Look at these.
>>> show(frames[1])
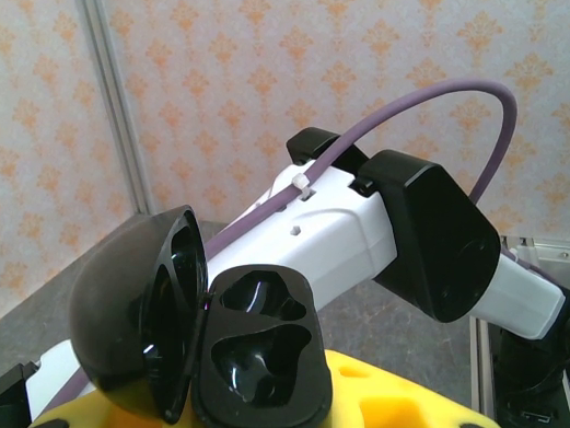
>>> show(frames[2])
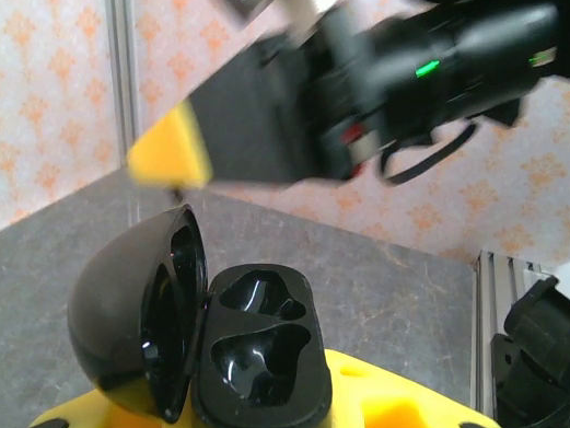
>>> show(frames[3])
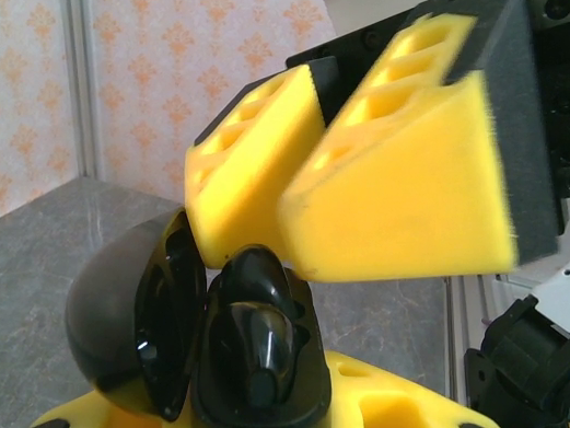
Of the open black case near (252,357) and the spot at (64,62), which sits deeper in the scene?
spot at (64,62)
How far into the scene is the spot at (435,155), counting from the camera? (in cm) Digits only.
6.7
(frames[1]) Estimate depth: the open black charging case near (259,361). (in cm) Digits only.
6.9
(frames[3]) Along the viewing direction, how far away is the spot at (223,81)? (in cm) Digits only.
72.8
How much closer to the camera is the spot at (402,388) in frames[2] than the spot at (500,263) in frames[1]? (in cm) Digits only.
23.4
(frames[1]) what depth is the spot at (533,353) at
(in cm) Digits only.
47.0
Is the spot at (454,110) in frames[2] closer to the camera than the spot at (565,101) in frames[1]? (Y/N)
Y
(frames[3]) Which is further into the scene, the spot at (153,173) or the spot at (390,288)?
spot at (153,173)
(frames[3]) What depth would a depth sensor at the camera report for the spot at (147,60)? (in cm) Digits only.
75.1
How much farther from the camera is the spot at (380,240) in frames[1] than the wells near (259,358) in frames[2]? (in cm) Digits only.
14.2
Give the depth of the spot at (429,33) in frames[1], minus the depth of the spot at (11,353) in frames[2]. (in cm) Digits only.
21.5
